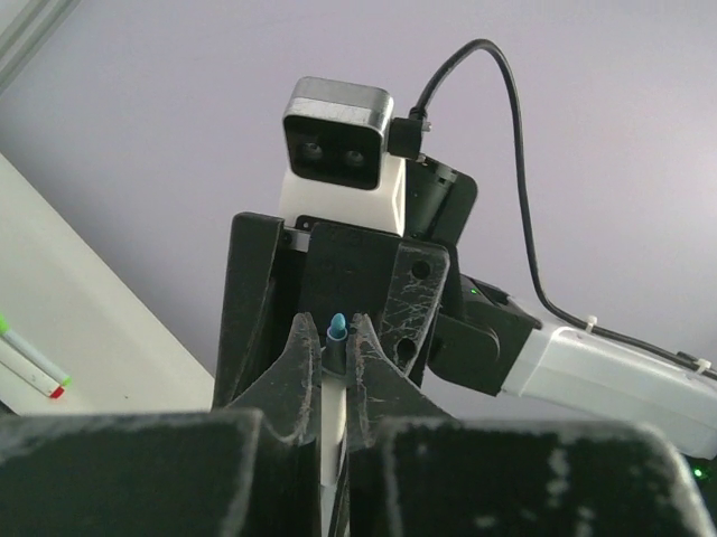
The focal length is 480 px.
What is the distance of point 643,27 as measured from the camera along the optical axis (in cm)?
62.5

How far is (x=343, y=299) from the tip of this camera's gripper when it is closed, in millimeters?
58

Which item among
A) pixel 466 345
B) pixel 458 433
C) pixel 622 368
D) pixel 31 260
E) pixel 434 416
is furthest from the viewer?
pixel 31 260

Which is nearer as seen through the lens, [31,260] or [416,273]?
[416,273]

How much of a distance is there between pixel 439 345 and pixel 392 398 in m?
0.20

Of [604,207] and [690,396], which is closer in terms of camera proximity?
[690,396]

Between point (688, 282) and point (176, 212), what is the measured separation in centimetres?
72.1

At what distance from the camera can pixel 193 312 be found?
0.70 metres

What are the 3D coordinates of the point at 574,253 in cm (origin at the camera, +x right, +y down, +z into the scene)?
(29.6, -2.1, 67.0)

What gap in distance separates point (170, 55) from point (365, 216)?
1.904 ft

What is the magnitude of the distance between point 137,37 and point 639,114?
686mm

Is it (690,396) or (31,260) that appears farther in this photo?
(31,260)

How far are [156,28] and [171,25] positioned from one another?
23 millimetres

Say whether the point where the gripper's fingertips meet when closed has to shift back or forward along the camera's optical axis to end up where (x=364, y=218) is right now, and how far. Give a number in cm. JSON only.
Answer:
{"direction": "forward", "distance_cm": 6.8}

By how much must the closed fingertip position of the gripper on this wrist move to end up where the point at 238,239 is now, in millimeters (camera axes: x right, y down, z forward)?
(-44, -30, 51)

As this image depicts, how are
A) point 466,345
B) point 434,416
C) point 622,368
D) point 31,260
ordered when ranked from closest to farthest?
point 434,416 → point 466,345 → point 622,368 → point 31,260

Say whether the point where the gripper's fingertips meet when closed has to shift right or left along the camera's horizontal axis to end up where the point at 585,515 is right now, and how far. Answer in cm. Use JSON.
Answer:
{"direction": "right", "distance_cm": 2.1}

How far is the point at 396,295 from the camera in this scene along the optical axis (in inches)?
7.75

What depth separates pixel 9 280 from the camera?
477mm

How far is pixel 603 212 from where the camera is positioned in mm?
660

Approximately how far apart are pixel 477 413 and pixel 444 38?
523mm

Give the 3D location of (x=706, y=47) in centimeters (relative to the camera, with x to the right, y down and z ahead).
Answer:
(44.3, -28.2, 62.4)

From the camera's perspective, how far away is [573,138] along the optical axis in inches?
25.57

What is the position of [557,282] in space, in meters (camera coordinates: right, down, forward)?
(0.276, 0.020, 0.677)

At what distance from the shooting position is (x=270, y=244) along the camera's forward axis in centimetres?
19.9

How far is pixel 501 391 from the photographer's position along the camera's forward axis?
0.31 m

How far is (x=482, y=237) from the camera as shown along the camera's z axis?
26.24 inches
